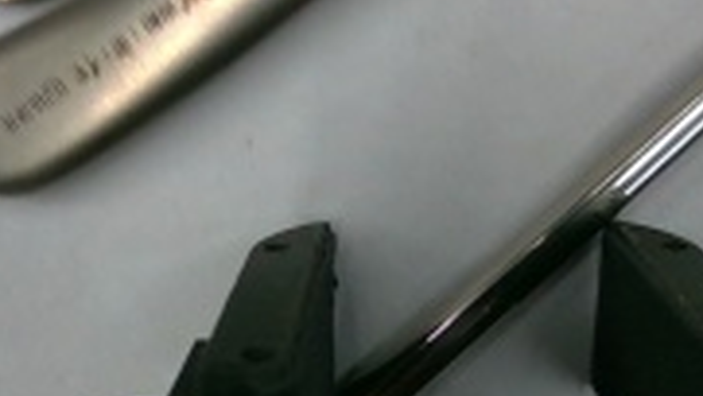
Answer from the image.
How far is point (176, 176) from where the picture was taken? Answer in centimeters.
Around 10.5 centimeters.

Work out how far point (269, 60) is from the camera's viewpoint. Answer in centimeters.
Point (269, 60) sits about 10.2 centimeters away.

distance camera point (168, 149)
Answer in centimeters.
About 10.4 centimeters from the camera.

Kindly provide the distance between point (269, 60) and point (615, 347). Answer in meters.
Around 0.052 meters, point to point.

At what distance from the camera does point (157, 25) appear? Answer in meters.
Around 0.098 meters.

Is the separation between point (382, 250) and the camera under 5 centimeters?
no

